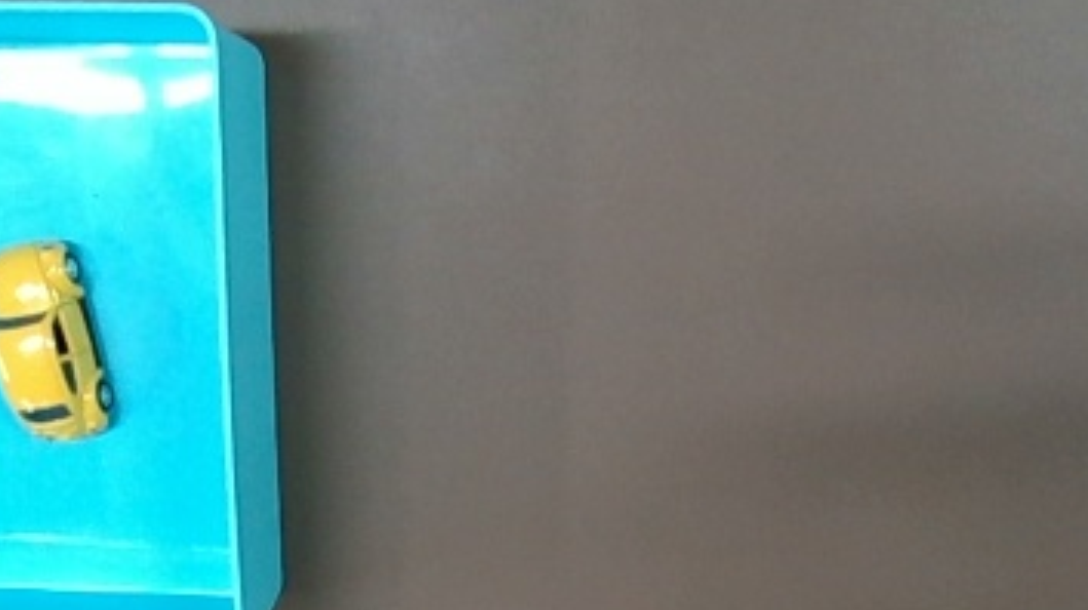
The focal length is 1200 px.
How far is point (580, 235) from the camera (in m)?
0.619
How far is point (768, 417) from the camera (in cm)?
63.7
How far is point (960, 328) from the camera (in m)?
0.623
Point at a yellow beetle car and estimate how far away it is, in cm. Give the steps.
Pixel: (44, 349)
Opposite edges: (18, 244), (68, 438)
Apparent size = sqrt((68 - 18)^2 + (438 - 244)^2) = 200 px
True size ≈ 10.3 cm
Depth = focal length * true size / apparent size = 1200 * 10.3 / 200 = 61.8 cm
